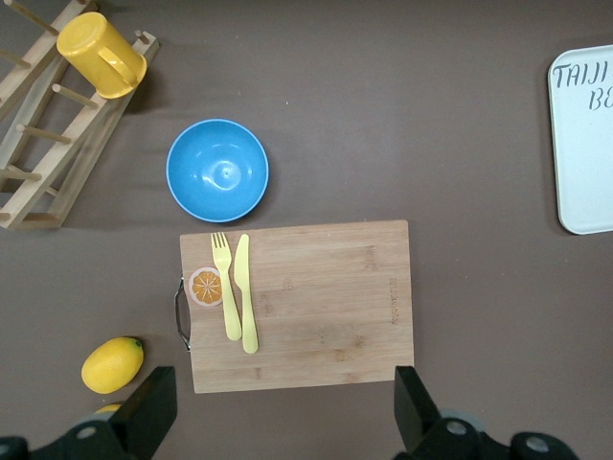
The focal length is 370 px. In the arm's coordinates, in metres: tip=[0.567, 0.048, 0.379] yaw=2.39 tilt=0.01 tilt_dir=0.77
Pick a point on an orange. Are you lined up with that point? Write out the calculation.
Orange: pixel (205, 282)
Going straight down, the gripper lands at: (302, 252)
Gap right in the image ≈ -0.141 m
Gap up in the image ≈ -0.040 m
Image right, in the arm's axes = (cos(yaw), sin(yaw)) = (cos(2.39), sin(2.39)) = (-0.731, 0.683)
Image up, in the arm's axes = (-sin(yaw), cos(yaw)) = (-0.683, -0.731)
Move = gap right · image right + gap up · image up = -0.141 · (-0.731, 0.683) + (-0.040) · (-0.683, -0.731) = (0.130, -0.067) m
Goal = tip + move = (0.567, 0.048) + (0.130, -0.067) = (0.697, -0.019) m
Length of the move = √(0.130² + (-0.067)²) = 0.146 m
Lined up (within 0.02 m)? 0.146 ≥ 0.02, so no
